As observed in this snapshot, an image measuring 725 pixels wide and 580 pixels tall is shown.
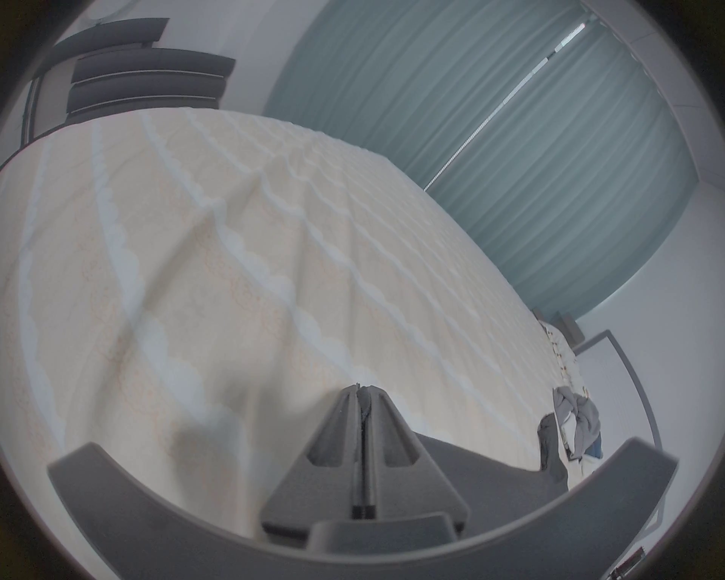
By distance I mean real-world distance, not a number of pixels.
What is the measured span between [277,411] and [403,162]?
1495 mm

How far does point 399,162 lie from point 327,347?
57.07 inches

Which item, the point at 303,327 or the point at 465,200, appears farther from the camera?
the point at 465,200

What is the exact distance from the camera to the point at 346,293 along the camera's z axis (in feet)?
0.528

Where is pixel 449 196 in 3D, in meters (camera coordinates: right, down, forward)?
(0.602, -0.638, 1.186)

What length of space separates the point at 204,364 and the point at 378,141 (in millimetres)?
1565

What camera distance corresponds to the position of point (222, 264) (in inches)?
4.32

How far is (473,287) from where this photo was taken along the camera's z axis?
1.327 ft

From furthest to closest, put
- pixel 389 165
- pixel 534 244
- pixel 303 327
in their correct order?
pixel 534 244, pixel 389 165, pixel 303 327

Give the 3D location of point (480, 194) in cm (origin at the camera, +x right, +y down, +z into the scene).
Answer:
(79.4, -63.4, 110.0)

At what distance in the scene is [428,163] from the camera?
1135mm

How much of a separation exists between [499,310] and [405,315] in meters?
0.421

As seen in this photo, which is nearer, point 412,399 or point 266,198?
point 412,399

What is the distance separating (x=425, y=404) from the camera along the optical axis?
138 millimetres

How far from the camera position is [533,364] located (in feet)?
1.364

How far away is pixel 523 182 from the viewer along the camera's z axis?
939mm

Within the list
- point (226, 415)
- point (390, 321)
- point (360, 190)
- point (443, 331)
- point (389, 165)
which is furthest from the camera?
point (389, 165)

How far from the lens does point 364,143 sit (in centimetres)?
122.5

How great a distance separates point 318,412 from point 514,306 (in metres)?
0.859

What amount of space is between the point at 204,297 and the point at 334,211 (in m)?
0.182

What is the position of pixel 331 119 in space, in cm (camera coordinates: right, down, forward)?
(-23.2, -132.6, 122.1)

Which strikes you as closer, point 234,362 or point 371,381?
point 234,362

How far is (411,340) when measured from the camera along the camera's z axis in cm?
17.5
